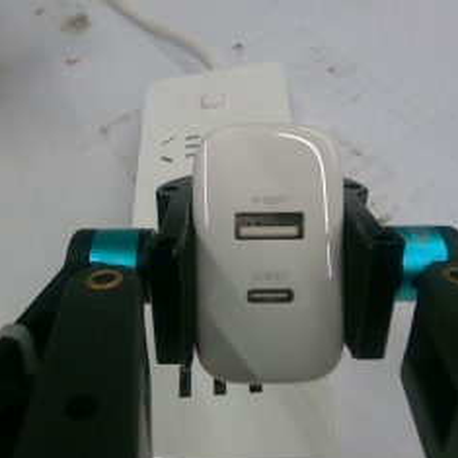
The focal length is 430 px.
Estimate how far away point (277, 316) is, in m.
0.10
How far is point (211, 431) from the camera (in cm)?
15.8
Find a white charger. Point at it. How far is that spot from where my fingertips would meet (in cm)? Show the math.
Where the fingertips would meet: pixel (257, 257), depth ≈ 11.2 cm
White charger: pixel (266, 170), depth ≈ 9.7 cm
Ahead = object depth - fingertip depth = 9.7 - 11.2 = -1.5 cm
Right of the fingertips ≈ 0.1 cm
Down from the fingertips ≈ -2.1 cm
Total distance = √(ahead² + right² + down²) = √((-1.5)² + 0.1² + (-2.1)²) = 2.6 cm
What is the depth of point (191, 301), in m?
0.10
